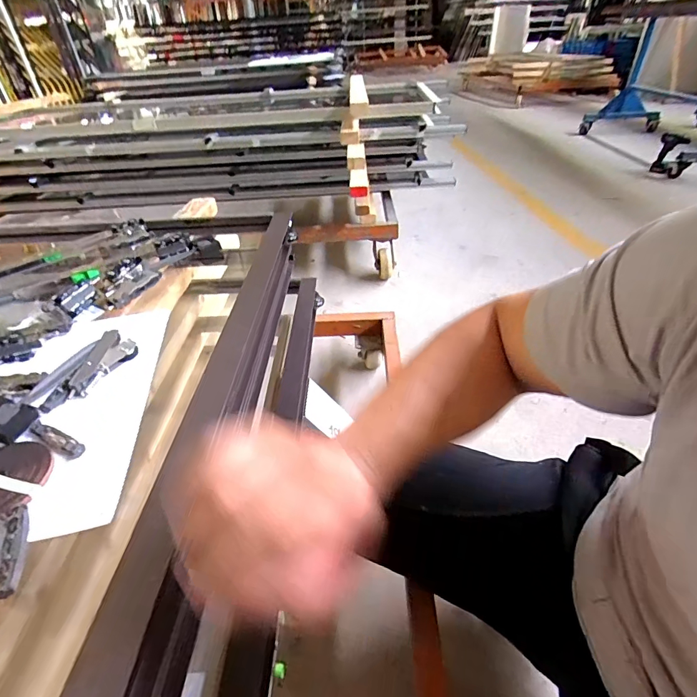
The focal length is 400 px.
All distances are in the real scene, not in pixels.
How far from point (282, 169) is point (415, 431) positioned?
5.795 feet

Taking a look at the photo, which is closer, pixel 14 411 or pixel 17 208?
pixel 14 411

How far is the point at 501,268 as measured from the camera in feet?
5.449

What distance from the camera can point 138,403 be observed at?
0.387m

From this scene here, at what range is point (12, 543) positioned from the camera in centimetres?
28.1

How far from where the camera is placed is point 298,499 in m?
0.206

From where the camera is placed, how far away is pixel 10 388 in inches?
15.78

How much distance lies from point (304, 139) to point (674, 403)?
1667mm

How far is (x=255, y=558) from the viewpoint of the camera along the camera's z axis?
0.642ft

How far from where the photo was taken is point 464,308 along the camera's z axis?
1.434m

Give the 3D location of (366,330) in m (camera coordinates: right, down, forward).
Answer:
(0.050, -0.051, 1.129)

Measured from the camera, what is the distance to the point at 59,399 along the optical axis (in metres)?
0.394

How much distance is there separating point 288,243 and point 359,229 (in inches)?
35.49

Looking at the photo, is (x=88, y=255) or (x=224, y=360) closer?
(x=88, y=255)

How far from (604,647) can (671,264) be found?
34.1 cm

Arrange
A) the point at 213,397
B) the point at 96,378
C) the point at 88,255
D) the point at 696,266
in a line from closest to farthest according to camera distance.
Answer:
the point at 696,266 → the point at 96,378 → the point at 88,255 → the point at 213,397

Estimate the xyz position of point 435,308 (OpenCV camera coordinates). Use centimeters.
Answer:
(31.1, -14.1, 144.4)

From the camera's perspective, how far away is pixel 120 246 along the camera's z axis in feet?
2.243

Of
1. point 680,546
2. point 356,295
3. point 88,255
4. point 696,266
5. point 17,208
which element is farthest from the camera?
point 17,208

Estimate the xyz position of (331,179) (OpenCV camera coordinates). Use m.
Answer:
(-0.078, -0.795, 1.904)

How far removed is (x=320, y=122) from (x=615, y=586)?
1.609 meters

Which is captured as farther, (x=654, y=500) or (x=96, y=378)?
(x=96, y=378)

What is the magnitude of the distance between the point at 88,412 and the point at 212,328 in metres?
0.517
